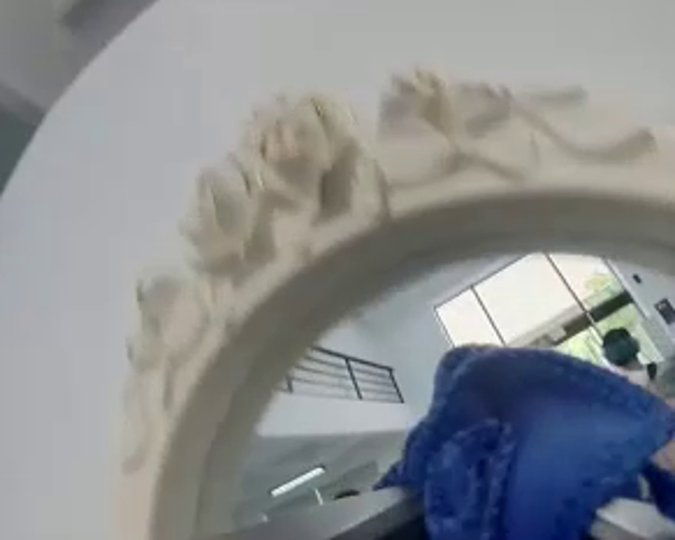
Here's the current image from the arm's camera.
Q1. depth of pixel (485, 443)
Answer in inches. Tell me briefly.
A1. Roughly 2.9 inches from the viewpoint.

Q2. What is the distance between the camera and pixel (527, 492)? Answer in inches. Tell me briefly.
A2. I'd say 2.5 inches.

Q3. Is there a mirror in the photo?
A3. Yes, there is.

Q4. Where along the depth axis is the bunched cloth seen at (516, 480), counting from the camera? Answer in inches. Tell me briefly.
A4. About 2.6 inches.

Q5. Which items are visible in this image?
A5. In view are a round mirror with a carved floral frame, a bunched fabric item, and reflections of a railing, large windows and a person.

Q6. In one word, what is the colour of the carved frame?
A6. Cream

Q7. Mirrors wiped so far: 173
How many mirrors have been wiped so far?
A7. So far, 173 mirrors have been wiped.

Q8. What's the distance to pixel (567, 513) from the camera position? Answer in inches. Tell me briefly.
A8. Maybe 2.2 inches.

